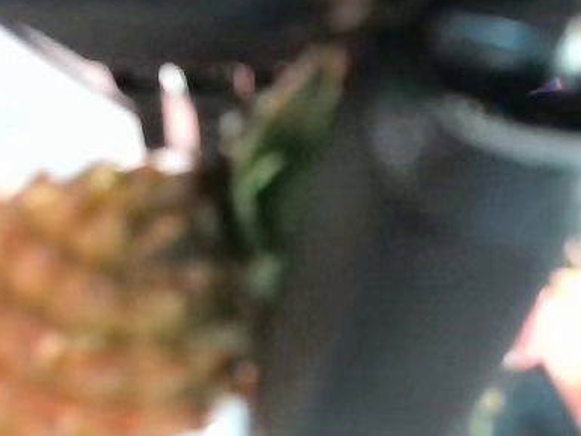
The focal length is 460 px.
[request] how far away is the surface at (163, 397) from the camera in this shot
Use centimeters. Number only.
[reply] 10.0
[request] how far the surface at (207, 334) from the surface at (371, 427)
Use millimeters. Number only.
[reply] 38
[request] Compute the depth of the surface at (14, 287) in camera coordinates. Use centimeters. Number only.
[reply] 9.2
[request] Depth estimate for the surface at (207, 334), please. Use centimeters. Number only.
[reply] 9.9
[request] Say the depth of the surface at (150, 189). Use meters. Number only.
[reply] 0.098
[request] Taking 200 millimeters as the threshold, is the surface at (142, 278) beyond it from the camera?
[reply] no
